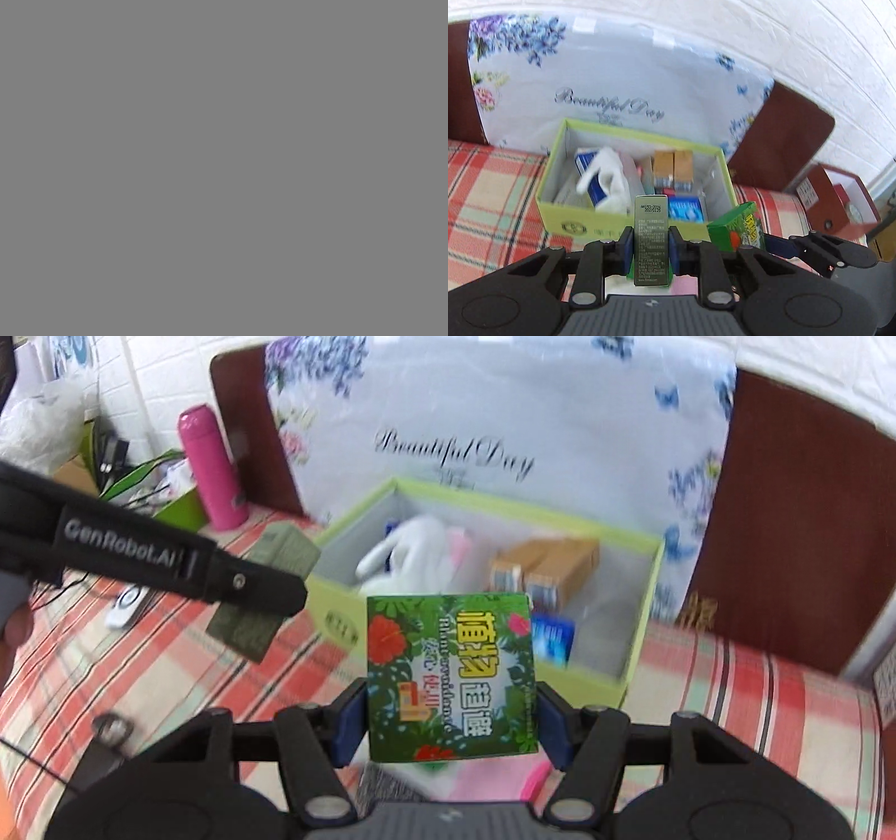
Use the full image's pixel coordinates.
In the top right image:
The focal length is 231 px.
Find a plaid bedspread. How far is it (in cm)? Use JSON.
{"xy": [469, 201], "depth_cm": 28.9}
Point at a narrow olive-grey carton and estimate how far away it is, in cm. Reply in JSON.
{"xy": [650, 238], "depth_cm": 13.2}
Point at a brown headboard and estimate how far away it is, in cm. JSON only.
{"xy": [783, 139], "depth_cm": 38.5}
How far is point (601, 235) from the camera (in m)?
0.305
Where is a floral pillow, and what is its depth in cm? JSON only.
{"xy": [608, 84], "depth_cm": 30.0}
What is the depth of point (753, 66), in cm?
29.0
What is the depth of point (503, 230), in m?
0.283
